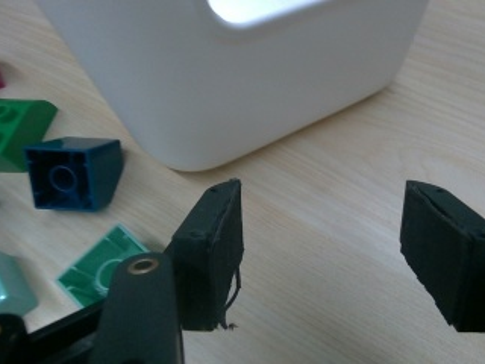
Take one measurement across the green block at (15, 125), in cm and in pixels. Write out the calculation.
Physical size ≈ 4.2 cm
Edges: (15, 99), (15, 172)
Apparent size = 172 - 99 = 73 px
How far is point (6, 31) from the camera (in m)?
0.242
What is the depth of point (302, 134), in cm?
19.7
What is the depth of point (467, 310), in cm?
7.2
